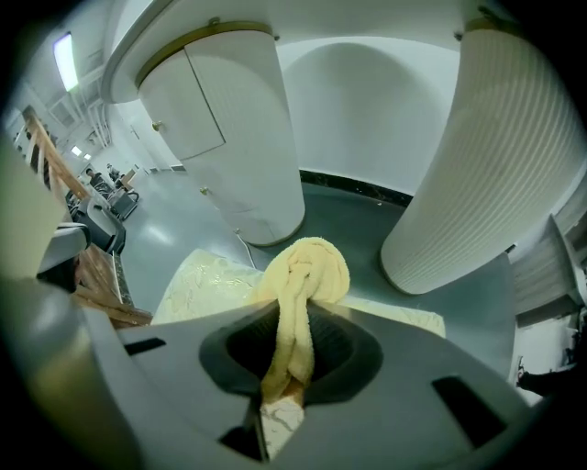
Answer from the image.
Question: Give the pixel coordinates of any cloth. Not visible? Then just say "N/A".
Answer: (x=307, y=266)

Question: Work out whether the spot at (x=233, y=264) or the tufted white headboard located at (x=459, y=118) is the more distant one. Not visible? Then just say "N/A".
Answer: N/A

